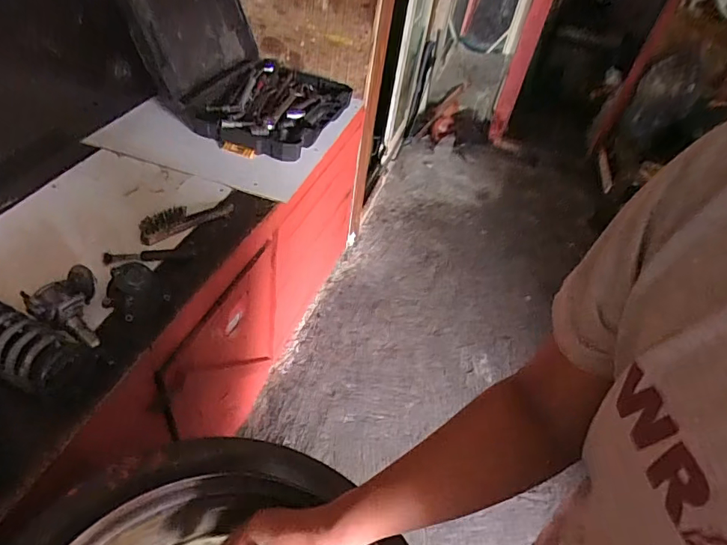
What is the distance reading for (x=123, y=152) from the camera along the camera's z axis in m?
1.127

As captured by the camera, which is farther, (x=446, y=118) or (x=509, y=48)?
(x=446, y=118)

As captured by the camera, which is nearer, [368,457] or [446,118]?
[368,457]

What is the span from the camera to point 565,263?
6.843 ft

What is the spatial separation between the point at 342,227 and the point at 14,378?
1.336 m

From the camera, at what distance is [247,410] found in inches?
53.88

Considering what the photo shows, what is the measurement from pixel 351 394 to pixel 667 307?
133.2 cm

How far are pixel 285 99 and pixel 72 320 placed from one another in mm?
853

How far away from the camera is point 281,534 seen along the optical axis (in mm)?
431

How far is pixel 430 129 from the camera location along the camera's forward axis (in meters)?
2.601

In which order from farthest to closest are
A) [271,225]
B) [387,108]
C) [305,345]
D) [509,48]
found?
[509,48], [387,108], [305,345], [271,225]

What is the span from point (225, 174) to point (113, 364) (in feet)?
2.065

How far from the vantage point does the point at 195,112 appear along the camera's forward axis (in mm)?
1194

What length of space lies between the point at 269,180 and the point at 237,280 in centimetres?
36.3

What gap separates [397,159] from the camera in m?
2.399

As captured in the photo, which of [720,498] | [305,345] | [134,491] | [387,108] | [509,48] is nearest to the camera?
[720,498]

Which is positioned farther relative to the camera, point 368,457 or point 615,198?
point 615,198

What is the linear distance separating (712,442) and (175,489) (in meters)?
0.444

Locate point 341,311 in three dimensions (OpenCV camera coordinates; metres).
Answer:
(-0.082, 0.141, 1.732)

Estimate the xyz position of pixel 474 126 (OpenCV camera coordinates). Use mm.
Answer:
(587, -787, 2649)

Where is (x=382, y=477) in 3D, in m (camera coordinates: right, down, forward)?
(0.017, 0.194, 0.457)

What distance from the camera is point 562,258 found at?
6.853 feet

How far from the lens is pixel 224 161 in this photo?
119.0cm
